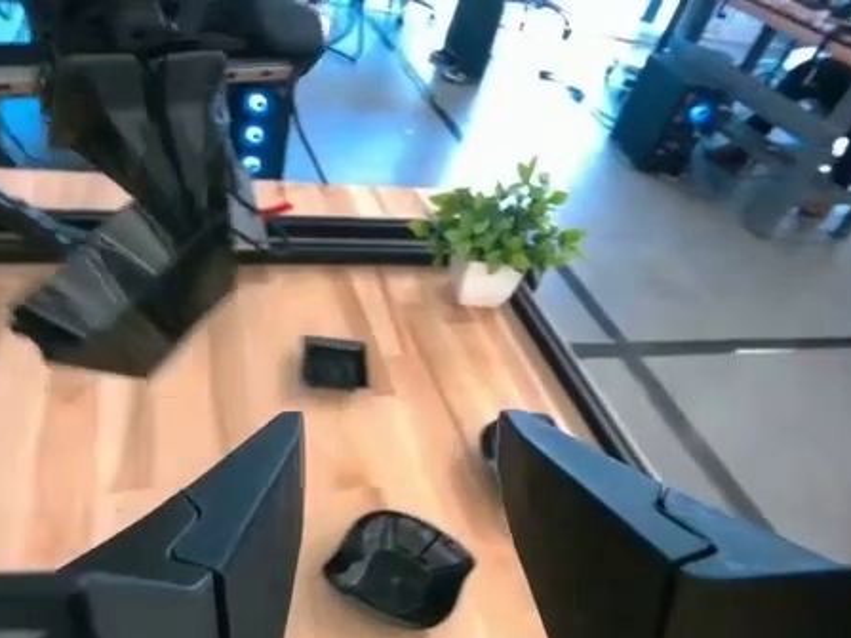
what's the forward distance to the crumpled-looking plate at [398, 568] from the fingertips along the approach axis -> 0.262 meters
